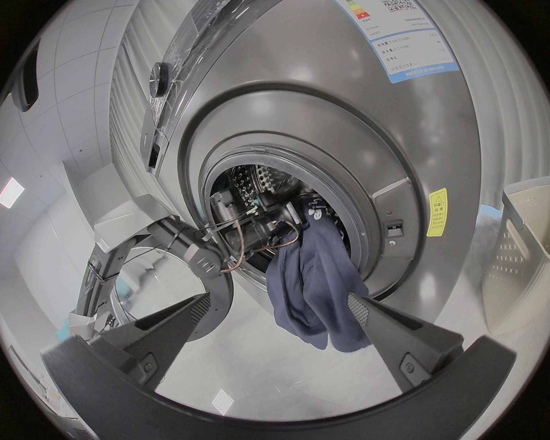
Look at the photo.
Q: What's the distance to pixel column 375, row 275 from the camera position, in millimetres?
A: 190
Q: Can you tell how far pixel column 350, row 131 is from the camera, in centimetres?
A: 11.1
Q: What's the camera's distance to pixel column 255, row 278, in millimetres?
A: 418
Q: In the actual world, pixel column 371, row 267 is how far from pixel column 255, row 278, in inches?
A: 12.6
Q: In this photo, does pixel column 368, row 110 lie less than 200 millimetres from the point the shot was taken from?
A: Yes.
